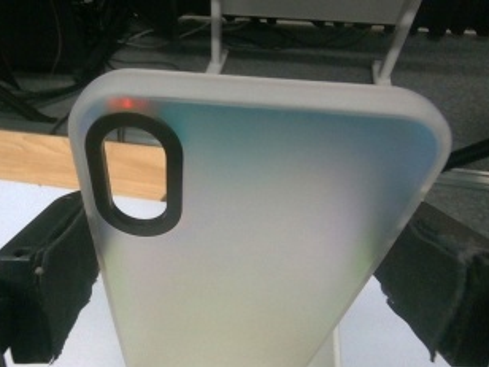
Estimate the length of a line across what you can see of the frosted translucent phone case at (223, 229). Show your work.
Actual size ≈ 6.5 cm
Opposite edges: (89, 222), (395, 238)
Size in the image = √((395 − 89)² + (238 − 222)²) = 306 px
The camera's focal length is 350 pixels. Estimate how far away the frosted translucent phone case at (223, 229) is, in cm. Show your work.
Depth = focal length × actual size / size in the image = 350 × 6.5 / 306 = 7.4 cm
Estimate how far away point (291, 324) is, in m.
0.095
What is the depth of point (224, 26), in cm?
195.8
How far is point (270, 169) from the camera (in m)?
0.063
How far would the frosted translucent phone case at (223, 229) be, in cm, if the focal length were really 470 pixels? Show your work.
Depth = focal length × actual size / size in the image = 470 × 6.5 / 306 = 10.0 cm
